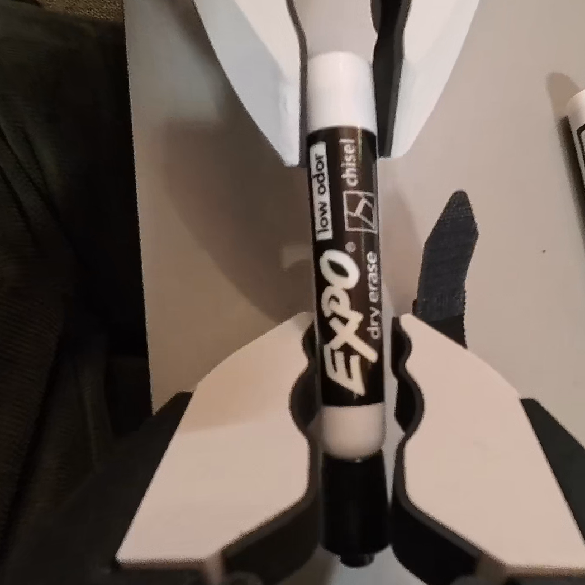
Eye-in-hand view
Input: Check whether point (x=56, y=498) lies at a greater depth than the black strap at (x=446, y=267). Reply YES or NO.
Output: YES
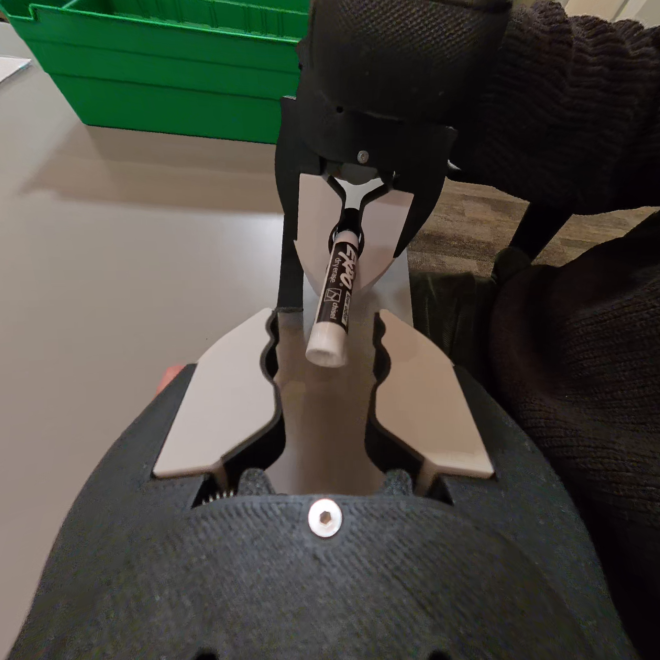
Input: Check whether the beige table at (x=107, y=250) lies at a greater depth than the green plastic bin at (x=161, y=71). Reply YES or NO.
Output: NO
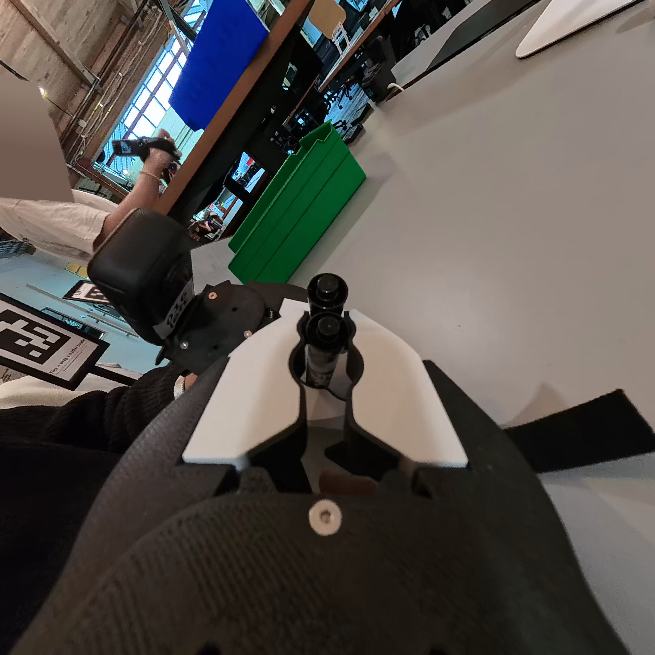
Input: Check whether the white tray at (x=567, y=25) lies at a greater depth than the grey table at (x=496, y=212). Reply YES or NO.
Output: YES
